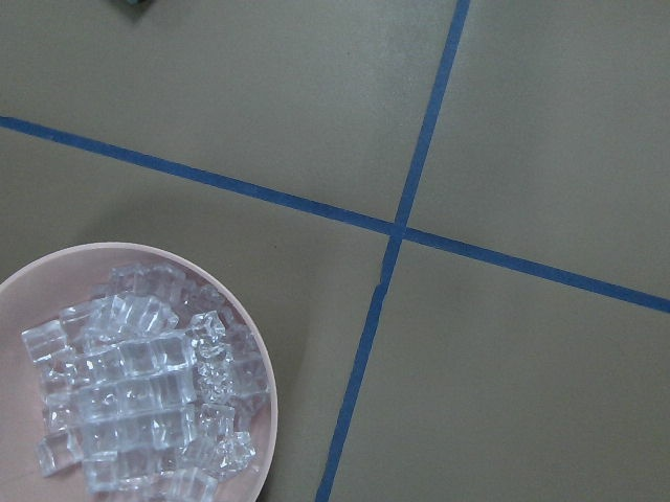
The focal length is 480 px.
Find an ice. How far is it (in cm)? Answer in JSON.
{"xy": [59, 450], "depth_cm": 33.4}
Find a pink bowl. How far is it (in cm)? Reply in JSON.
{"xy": [57, 281], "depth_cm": 31.6}
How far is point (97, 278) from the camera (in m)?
0.333
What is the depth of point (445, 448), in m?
0.371
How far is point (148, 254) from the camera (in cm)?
29.7
